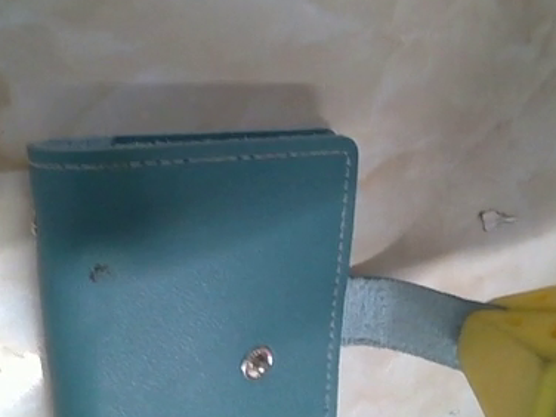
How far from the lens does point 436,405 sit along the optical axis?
7.95 inches

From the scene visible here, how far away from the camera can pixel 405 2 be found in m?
0.15

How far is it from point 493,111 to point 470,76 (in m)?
0.01

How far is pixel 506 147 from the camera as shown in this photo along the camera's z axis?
18.5 cm

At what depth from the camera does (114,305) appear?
11.6cm

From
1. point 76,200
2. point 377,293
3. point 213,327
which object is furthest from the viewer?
point 377,293

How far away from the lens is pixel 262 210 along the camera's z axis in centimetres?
13.0

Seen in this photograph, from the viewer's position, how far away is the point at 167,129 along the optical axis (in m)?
0.13

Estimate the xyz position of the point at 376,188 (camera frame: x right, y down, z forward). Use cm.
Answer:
(2.7, -0.5, 16.6)

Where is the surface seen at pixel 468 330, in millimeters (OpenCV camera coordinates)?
(48, 31, 152)

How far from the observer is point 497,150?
0.18m

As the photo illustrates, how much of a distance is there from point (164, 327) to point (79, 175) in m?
0.04

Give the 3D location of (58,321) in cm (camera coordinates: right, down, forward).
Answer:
(-4.5, 2.3, 11.3)

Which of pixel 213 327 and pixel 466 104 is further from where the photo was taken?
pixel 466 104

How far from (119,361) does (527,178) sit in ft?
0.46

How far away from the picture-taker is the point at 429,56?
0.535ft

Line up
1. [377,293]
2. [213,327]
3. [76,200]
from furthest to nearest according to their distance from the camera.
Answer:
1. [377,293]
2. [213,327]
3. [76,200]

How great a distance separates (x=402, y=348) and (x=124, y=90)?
0.10 metres

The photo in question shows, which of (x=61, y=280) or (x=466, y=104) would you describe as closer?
(x=61, y=280)

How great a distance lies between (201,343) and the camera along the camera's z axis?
0.421ft

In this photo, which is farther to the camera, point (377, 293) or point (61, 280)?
point (377, 293)

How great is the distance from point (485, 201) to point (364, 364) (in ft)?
0.21
